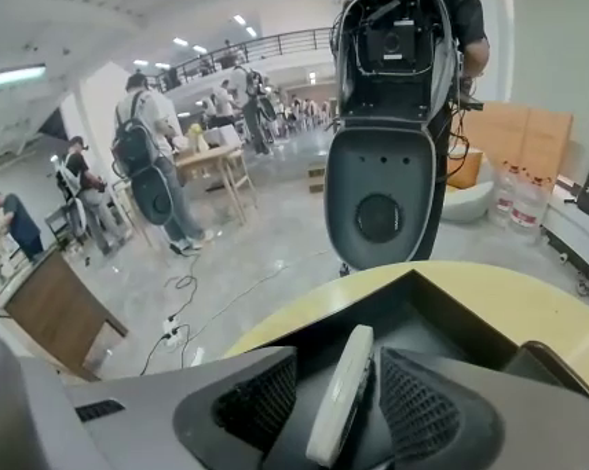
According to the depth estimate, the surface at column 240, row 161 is 8 feet from the camera.
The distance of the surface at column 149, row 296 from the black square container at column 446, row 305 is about 7 feet.
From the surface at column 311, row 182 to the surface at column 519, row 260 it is 8 feet.
